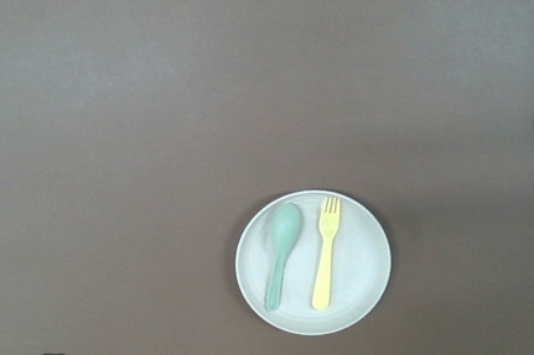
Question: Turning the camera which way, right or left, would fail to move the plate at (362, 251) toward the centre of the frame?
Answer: left

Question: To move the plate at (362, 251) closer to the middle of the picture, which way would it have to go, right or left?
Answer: left

